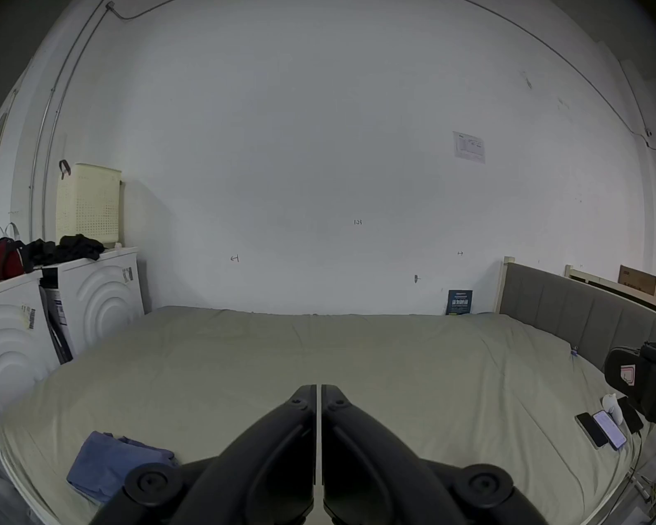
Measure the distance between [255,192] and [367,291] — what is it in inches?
31.52

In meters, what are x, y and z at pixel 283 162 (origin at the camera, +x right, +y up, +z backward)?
(-0.229, 0.530, -1.162)

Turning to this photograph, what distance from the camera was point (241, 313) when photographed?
1116 mm

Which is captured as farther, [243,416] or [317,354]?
[317,354]

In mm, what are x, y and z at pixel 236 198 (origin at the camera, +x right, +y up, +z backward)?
(-489, 351, -1178)

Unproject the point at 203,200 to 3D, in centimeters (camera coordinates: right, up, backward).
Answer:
(-69.0, 36.0, -117.4)

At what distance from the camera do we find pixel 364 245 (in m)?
1.220

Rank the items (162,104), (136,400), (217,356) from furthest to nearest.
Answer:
1. (162,104)
2. (217,356)
3. (136,400)

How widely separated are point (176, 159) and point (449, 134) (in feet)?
5.280

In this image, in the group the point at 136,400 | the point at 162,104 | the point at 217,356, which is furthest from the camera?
the point at 162,104

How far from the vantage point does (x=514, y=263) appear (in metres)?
1.180

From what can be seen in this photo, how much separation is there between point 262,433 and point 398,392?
620 mm

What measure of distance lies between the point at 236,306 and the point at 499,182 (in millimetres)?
1765

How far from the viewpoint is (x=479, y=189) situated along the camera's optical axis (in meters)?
1.189

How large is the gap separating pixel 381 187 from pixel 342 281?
54.1cm

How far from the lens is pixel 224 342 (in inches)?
31.32

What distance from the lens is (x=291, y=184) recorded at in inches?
46.34

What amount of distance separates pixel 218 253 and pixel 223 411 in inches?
36.96

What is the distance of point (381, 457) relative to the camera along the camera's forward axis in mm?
51

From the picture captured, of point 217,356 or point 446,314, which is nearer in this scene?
point 217,356

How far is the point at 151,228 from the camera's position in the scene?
46.59 inches

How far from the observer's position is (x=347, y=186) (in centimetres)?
118.4
